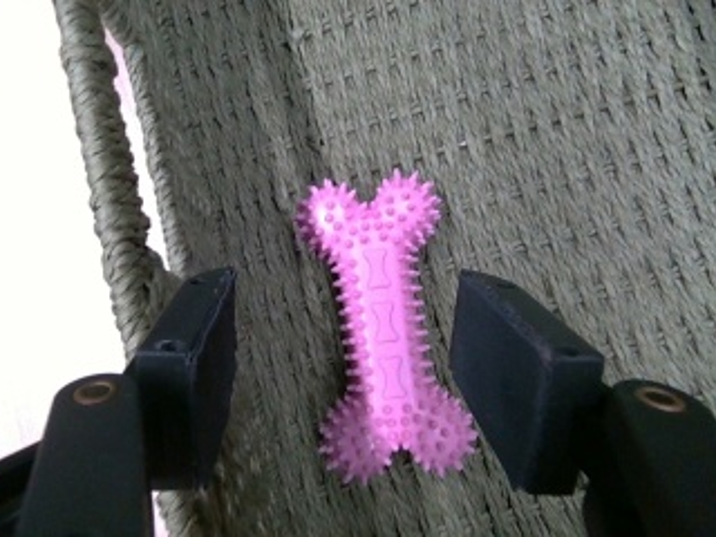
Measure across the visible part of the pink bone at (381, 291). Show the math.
Physical span ≈ 9.4 cm
Edge pixels: (371, 200), (399, 447)
Apparent span = √((399 − 371)² + (447 − 200)²) = 249 px
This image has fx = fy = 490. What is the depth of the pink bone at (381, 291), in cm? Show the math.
Depth = focal length × physical span / apparent span = 490 × 9.4 / 249 = 18.5 cm
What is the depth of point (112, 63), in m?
0.119
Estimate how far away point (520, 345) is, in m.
0.077
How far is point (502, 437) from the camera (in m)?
0.083
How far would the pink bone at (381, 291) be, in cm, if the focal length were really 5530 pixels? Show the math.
Depth = focal length × physical span / apparent span = 5530 × 9.4 / 249 = 208.8 cm
